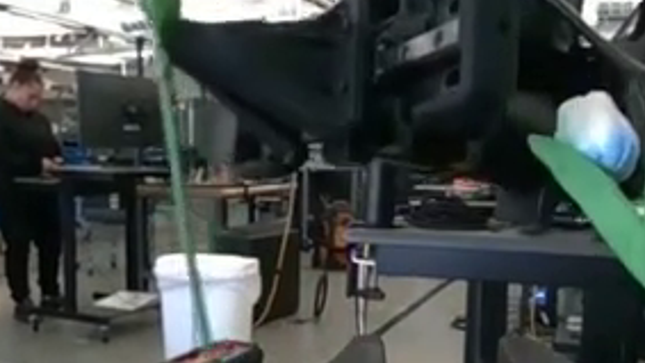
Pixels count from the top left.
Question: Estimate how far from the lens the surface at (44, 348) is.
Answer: 3.873 m.

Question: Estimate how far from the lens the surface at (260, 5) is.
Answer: 5.343 m.

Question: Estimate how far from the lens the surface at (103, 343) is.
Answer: 3.896 m.

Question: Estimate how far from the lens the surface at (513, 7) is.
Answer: 0.255 m.

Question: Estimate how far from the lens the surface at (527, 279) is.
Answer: 0.980 m.

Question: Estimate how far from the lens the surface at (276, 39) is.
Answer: 0.294 m.

